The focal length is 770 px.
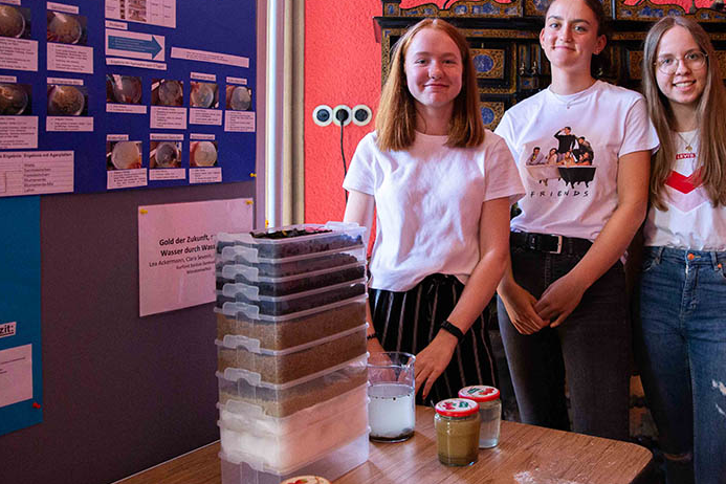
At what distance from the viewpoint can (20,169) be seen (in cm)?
105

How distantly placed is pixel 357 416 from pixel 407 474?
120mm

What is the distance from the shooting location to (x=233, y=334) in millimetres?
1168

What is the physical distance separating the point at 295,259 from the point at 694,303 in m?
1.32

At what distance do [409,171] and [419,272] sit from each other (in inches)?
9.0

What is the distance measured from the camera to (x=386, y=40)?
2.99 meters

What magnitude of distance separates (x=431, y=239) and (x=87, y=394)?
808 millimetres

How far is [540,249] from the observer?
2.06 m

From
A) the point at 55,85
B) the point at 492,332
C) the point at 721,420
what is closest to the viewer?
the point at 55,85

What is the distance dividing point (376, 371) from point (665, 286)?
107 cm

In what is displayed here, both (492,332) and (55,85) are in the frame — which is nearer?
(55,85)

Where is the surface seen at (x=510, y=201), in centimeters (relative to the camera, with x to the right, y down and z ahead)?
(33, -9, 171)

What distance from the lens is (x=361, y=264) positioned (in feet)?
4.25

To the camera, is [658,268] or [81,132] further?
[658,268]

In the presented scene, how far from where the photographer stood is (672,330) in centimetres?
208

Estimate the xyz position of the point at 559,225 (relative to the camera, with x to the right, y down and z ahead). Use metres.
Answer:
(0.52, -0.04, 2.05)

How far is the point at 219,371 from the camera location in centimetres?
119

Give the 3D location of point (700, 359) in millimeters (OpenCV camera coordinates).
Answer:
(896, 313, 2047)

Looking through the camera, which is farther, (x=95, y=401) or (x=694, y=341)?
(x=694, y=341)

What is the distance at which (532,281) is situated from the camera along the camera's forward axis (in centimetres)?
207

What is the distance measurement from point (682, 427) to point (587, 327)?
43 centimetres

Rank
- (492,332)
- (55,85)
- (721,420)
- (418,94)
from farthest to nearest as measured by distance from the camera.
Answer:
(492,332) > (721,420) > (418,94) > (55,85)

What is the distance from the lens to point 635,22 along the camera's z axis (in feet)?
9.61
